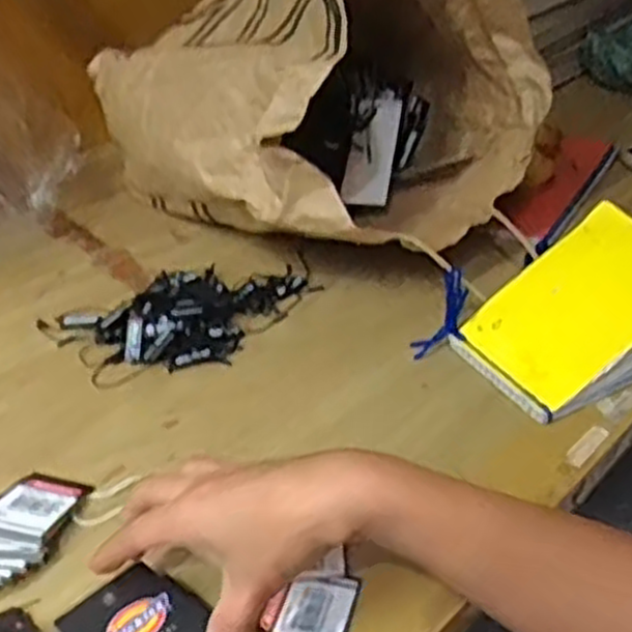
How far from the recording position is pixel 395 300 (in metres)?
0.598

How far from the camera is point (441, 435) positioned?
49.5cm

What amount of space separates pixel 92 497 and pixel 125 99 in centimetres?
34.0

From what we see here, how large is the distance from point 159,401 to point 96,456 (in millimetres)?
54

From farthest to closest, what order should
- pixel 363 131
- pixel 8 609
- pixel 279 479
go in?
1. pixel 363 131
2. pixel 8 609
3. pixel 279 479

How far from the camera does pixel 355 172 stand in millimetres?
702

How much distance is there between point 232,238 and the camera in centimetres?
68.3

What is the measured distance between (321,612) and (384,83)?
0.530 metres

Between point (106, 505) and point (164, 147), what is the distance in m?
0.292

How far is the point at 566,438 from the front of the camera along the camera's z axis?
1.541ft

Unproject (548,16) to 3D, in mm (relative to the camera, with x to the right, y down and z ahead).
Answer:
(254, -321, 908)

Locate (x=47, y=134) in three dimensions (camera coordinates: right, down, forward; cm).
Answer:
(-20.8, -13.9, 70.7)

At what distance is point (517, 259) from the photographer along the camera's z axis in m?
0.638

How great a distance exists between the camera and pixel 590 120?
0.904 metres

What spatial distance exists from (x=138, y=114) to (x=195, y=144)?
3.19 inches

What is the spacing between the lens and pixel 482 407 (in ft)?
1.661

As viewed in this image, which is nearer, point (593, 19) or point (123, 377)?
point (123, 377)

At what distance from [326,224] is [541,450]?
20.7 cm

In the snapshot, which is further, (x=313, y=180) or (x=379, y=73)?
(x=379, y=73)

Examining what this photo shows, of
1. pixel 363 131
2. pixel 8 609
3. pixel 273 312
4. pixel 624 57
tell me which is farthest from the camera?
pixel 624 57

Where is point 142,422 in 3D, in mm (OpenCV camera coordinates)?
(-106, 67, 518)

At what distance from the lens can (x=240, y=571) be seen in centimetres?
33.0

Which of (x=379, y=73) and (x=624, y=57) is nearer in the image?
(x=379, y=73)
